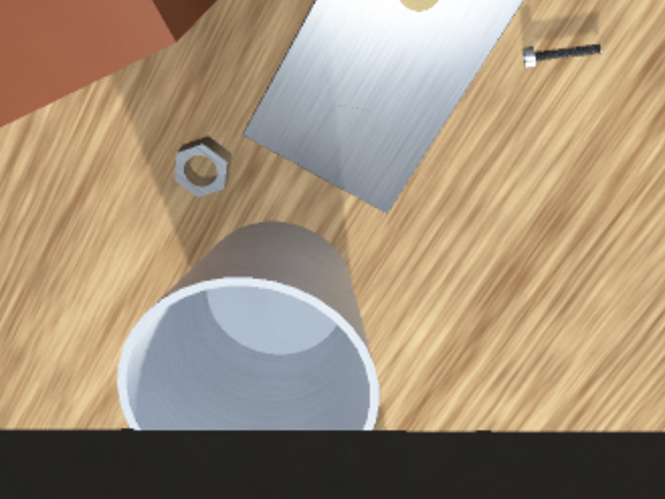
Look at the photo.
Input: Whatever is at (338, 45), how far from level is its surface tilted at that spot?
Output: 0°
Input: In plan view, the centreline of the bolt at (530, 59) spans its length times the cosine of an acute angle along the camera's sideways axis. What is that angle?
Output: 9°
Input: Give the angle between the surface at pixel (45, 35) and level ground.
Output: 0°
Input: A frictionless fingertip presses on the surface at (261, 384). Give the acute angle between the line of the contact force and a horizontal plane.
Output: 10°
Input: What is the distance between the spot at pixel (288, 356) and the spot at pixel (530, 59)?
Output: 6.3 inches
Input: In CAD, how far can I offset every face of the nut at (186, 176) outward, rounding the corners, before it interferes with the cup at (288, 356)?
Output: 0.7 inches
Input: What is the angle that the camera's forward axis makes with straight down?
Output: 26°
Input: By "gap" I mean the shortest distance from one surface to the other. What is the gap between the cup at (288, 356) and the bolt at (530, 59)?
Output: 4.0 inches
